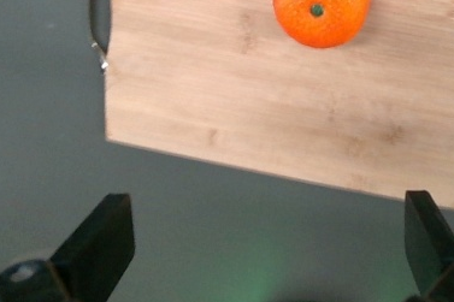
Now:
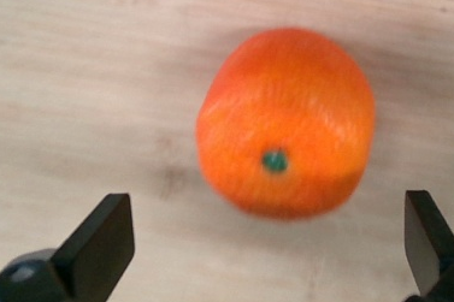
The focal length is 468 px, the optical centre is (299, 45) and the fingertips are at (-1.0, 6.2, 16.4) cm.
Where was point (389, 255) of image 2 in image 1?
[381, 93]
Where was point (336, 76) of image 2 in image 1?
out of view
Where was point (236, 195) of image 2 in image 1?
[295, 30]
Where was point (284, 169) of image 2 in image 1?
[322, 14]
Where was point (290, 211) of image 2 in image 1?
[324, 38]
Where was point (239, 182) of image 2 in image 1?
[297, 21]
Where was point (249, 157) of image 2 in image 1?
[303, 7]
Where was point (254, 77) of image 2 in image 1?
out of view
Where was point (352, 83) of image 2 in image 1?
out of view
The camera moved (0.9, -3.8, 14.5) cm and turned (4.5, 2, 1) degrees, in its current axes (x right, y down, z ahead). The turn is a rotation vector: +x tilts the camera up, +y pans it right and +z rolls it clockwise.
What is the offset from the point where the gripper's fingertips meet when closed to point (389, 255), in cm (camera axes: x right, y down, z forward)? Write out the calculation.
Match in image 1: (381, 93)
Lens distortion: small
Without the rotation = (381, 93) rotated by (-4.5, -2, -1) degrees = (366, 129)
Parallax in y = 129 − 255 = -126 px
Pixels from centre = 129 − 45 = 84 px
Depth = (focal length × move down − pixels from centre × move ahead) ÷ parallax = (468 × (-3.8) − 84 × 14.5) ÷ (-126) = (-1778.4 − 1218) ÷ (-126) = -2996.4 ÷ (-126) = 23.8 cm
Right of the camera = (x − centre x) × depth ÷ focal length = (389 − 299) × 23.8 ÷ 468 = 4.6 cm
Down from the camera = (y − centre y) × depth ÷ focal length = (255 − 45) × 23.8 ÷ 468 = 10.7 cm
Offset = (right, down, depth) − fingertips = (4.6, 10.7, 23.8) − (-1.0, 6.2, 16.4) = (5.6, 4.5, 7.4) cm
Would closing now pinch that exact spot? no
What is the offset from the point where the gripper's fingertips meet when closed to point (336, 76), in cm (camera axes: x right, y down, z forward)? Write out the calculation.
Match in image 1: out of view, so can't triangulate
Depth ≈ 16.6 cm
Right of the camera = (x − centre x) × depth ÷ focal length = (336 − 299) × 16.6 ÷ 468 = 1.3 cm
Down from the camera = (y − centre y) × depth ÷ focal length = (76 − 45) × 16.6 ÷ 468 = 1.1 cm
Offset = (right, down, depth) − fingertips = (1.3, 1.1, 16.6) − (-1.0, 6.2, 16.4) = (2.3, -5.1, 0.2) cm
Would closing now pinch that exact spot? no
